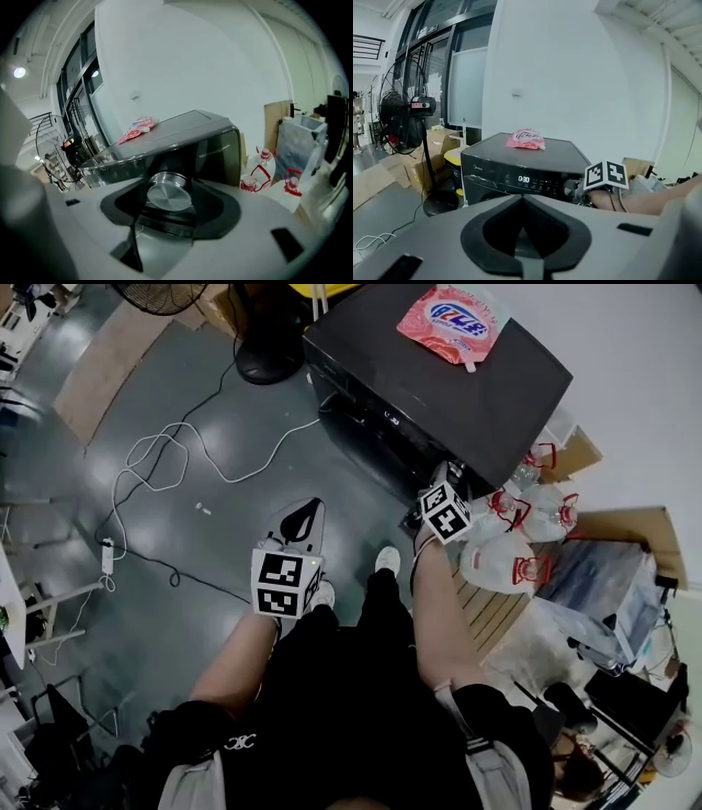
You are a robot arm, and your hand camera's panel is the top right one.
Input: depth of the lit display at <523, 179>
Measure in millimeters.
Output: Approximately 389 millimeters.
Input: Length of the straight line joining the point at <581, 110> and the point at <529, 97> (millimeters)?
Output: Approximately 532 millimeters.
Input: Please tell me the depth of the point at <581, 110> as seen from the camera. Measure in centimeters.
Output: Approximately 100.6 centimeters.
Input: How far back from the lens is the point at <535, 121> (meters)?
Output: Approximately 1.105 meters.
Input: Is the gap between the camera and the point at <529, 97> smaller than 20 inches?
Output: No.
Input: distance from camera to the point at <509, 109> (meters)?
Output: Approximately 1.114 meters.
